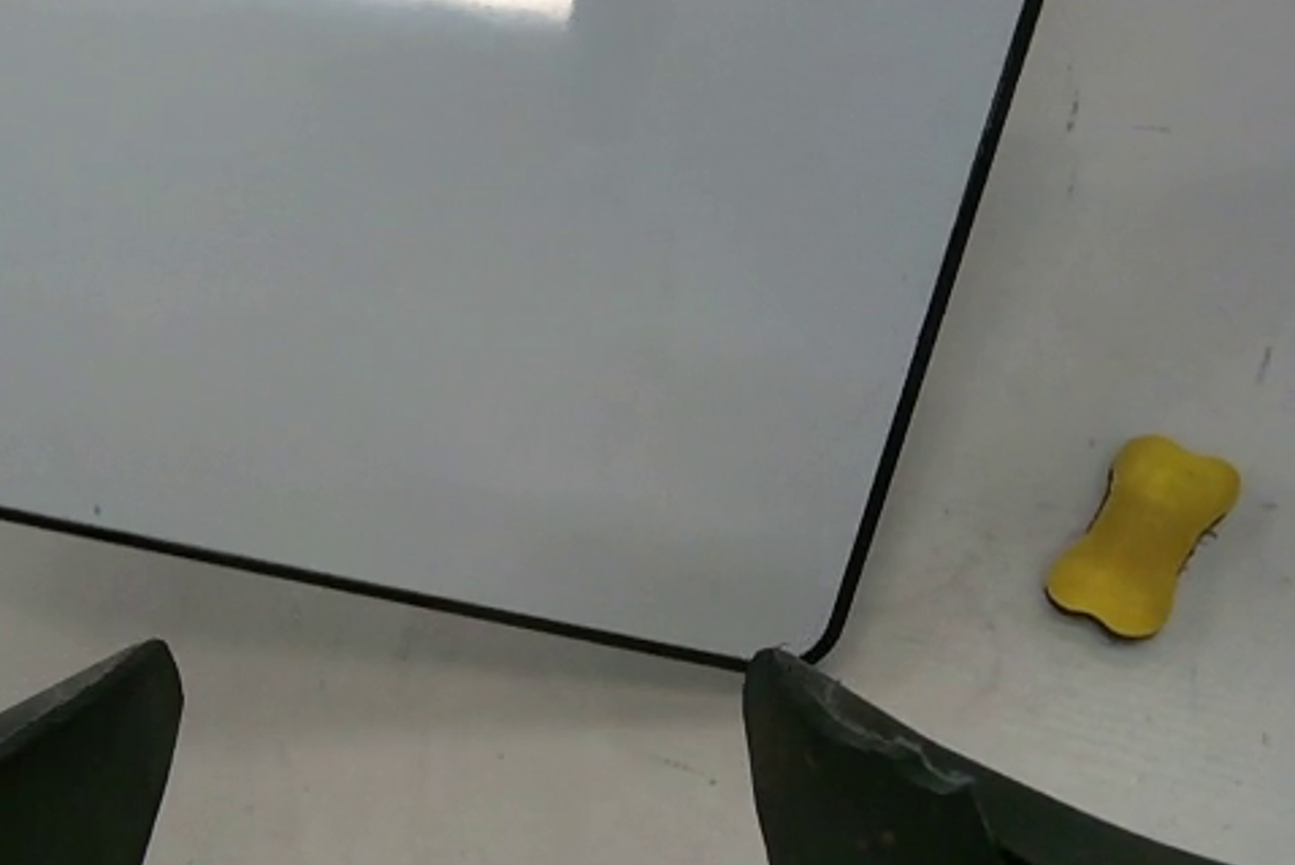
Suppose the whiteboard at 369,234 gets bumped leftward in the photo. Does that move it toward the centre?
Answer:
no
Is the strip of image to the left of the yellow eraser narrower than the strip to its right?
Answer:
no
